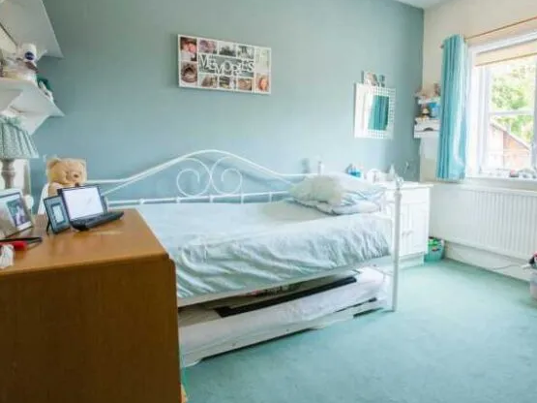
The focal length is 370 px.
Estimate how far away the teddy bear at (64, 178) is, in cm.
173.4
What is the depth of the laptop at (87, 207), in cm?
114.4
